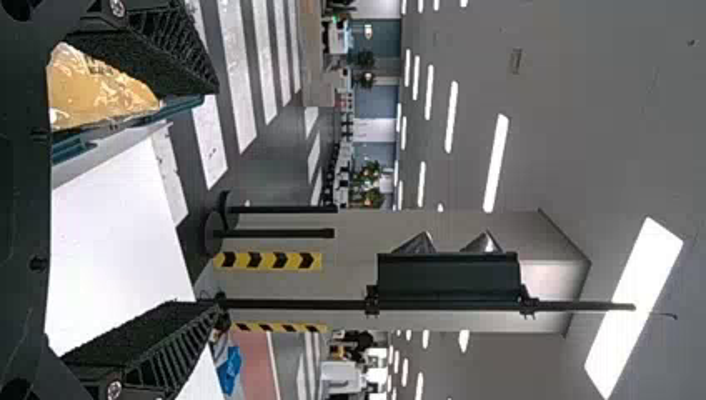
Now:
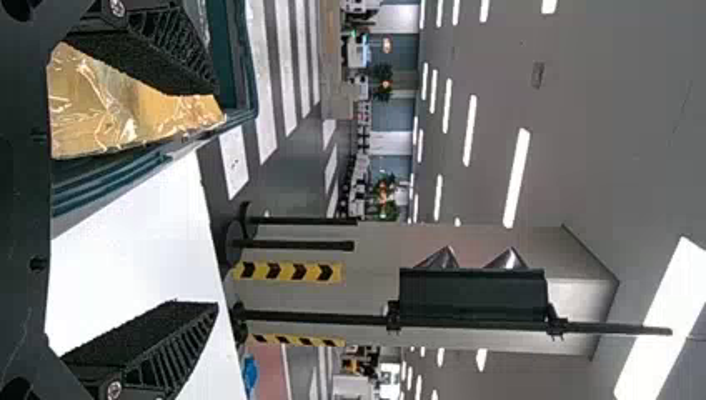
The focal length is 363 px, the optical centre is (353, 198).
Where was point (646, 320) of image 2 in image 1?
[614, 298]
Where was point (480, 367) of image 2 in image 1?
[463, 348]
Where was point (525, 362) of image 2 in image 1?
[504, 342]
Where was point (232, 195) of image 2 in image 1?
[210, 185]
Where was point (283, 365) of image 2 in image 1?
[269, 353]
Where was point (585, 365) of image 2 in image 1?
[558, 342]
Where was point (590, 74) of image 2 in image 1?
[564, 59]
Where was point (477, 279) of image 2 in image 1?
[450, 262]
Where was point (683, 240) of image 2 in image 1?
[648, 221]
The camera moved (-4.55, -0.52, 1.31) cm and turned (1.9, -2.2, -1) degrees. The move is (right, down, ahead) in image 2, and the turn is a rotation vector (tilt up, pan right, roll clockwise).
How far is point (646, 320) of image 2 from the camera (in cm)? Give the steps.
Match in image 1: (614, 298)
Lens distortion: small
Corrected for the turn = (614, 298) rotated by (-1.9, 2.2, 1) degrees = (637, 319)
Disparity in x = 637 - 646 = -9 px, too small to triangulate
Depth by eye ≈ 215.6 cm
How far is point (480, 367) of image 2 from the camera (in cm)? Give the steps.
Match in image 1: (463, 348)
Lens distortion: small
Corrected for the turn = (463, 348) rotated by (-1.9, 2.2, 1) degrees = (477, 366)
Disparity in x = 477 - 480 = -3 px, too small to triangulate
Depth by eye ≈ 522.7 cm
